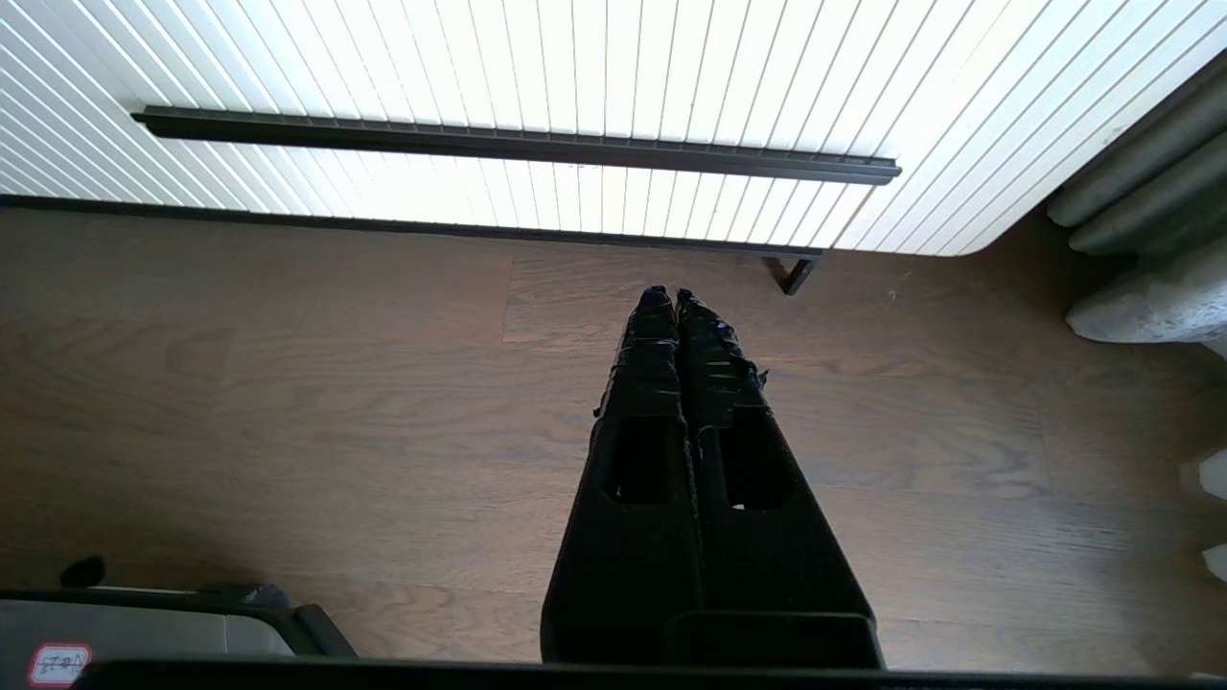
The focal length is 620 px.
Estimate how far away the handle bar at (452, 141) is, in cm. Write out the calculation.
True size ≈ 60.2 cm
Endpoints: (134, 120), (901, 172)
Apparent size = √((901 − 134)² + (172 − 120)²) = 769 px
Distance = focal length × true size / apparent size = 620 × 60.2 / 769 = 48.5 cm
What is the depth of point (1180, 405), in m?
0.696
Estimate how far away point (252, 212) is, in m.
0.638
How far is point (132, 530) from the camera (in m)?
0.640
